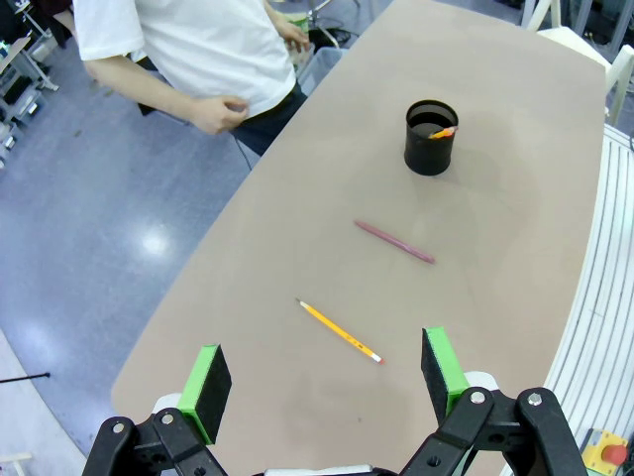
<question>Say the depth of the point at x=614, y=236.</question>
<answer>The camera is 60.3 cm from the point at x=614, y=236.</answer>
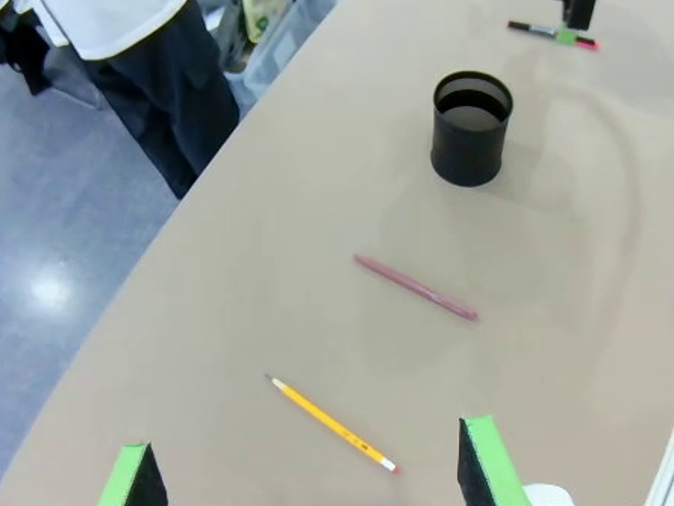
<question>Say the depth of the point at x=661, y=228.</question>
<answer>The camera is 55.5 cm from the point at x=661, y=228.</answer>
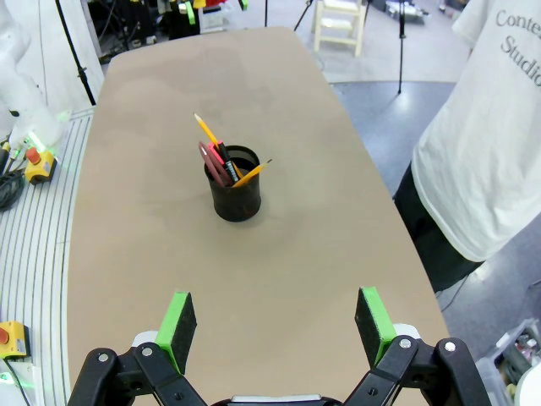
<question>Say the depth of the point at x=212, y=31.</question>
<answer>The camera is 264.6 cm from the point at x=212, y=31.</answer>
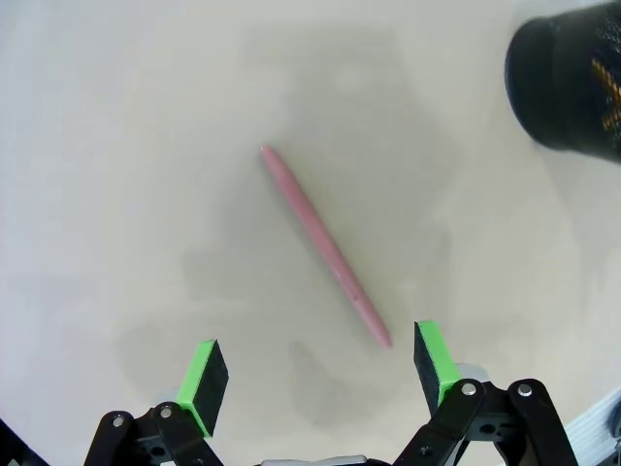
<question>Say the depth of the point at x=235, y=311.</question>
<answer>The camera is 21.3 cm from the point at x=235, y=311.</answer>
